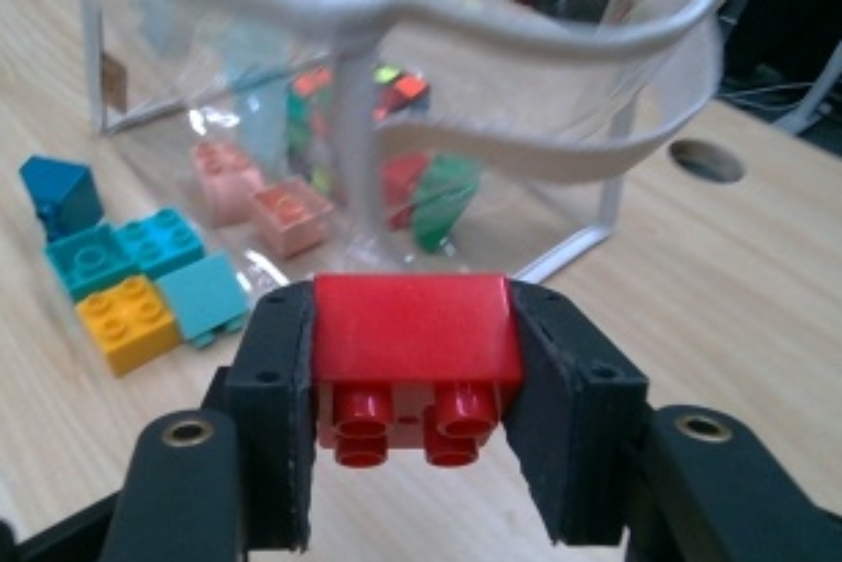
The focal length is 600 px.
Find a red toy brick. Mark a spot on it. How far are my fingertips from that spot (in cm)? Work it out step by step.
Where the fingertips would meet: pixel (404, 322), depth ≈ 11.2 cm
Red toy brick: pixel (416, 345), depth ≈ 8.6 cm
Ahead = object depth - fingertip depth = 8.6 - 11.2 = -2.6 cm
Right of the fingertips ≈ 0.0 cm
Down from the fingertips ≈ 0.2 cm
Distance = √(ahead² + right² + down²) = √((-2.6)² + 0.0² + 0.2²) = 2.6 cm
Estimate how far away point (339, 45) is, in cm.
11.3
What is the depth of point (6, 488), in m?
0.219
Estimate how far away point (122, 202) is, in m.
0.327
